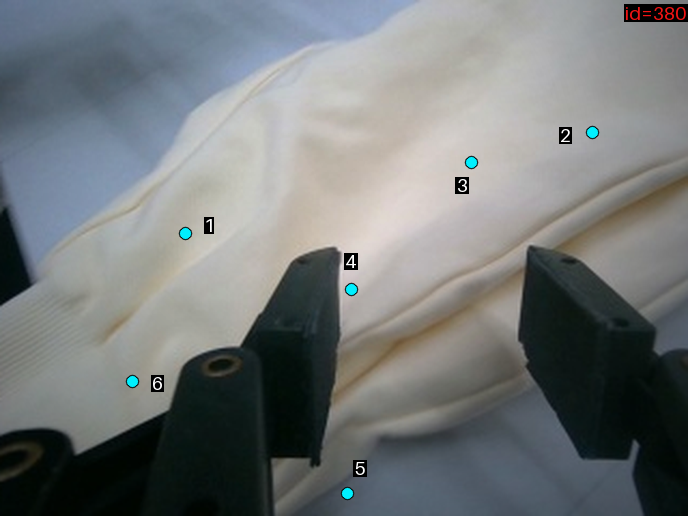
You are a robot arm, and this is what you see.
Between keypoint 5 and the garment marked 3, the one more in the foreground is keypoint 5.
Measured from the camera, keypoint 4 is 14cm away.
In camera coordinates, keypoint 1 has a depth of 18cm.
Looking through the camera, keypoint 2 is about 15cm away.
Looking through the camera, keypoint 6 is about 17cm away.
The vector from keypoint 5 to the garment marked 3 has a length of 11cm.
